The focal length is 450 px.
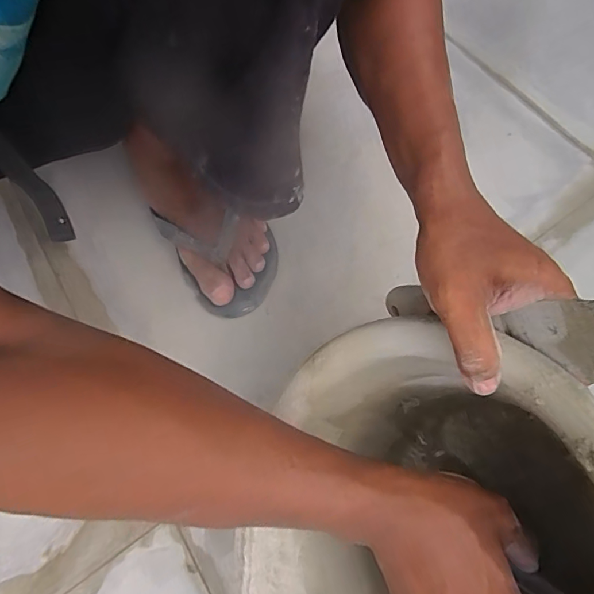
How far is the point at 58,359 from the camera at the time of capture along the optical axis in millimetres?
208

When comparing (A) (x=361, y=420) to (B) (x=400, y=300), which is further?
(A) (x=361, y=420)

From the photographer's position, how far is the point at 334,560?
1.155 feet

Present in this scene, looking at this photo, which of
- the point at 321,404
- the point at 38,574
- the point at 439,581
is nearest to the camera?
the point at 439,581

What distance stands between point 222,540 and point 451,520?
23.5 centimetres

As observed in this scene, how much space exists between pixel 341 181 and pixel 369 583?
382mm

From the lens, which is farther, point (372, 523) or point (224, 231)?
point (224, 231)

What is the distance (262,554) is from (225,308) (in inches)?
8.63

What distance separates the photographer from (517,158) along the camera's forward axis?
20.80 inches

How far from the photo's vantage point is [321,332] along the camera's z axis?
46.5cm

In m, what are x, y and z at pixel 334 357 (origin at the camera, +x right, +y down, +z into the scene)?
(0.025, 0.037, 0.296)

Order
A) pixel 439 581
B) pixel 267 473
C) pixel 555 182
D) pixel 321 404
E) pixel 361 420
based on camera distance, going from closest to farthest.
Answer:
pixel 267 473
pixel 439 581
pixel 321 404
pixel 361 420
pixel 555 182

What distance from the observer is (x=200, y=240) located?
456mm

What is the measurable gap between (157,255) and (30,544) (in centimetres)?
27.8

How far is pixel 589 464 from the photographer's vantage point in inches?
7.93

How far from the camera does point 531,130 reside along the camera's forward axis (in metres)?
0.52

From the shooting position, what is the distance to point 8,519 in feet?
1.42

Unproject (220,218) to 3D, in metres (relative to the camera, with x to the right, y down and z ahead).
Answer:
(-0.078, -0.083, 0.462)

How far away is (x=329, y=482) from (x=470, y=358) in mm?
97

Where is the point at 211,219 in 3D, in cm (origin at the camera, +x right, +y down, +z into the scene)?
(-8.6, -8.1, 45.9)

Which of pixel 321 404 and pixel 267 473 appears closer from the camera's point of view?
pixel 267 473

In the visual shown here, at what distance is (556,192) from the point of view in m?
0.51

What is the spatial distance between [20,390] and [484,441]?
0.33m
